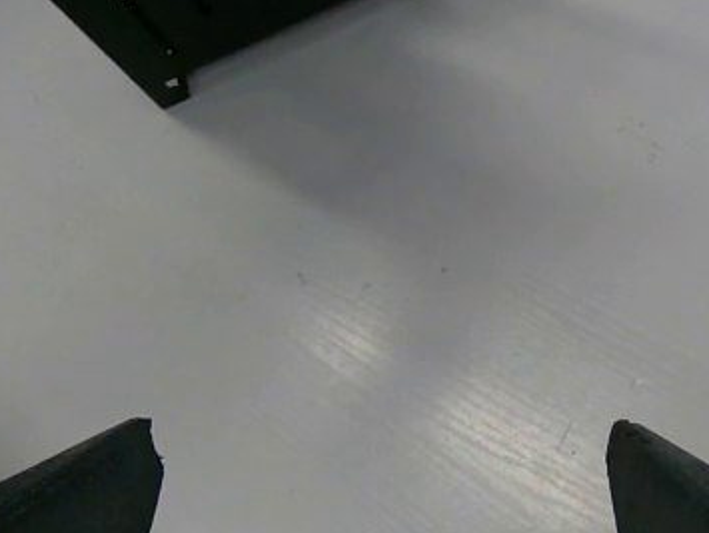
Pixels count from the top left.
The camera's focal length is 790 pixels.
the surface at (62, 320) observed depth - 466 millimeters
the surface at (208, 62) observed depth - 477 millimeters
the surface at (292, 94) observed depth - 467 millimeters
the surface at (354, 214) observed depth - 419 millimeters
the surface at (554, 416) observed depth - 337 millimeters
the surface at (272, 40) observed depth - 489 millimeters
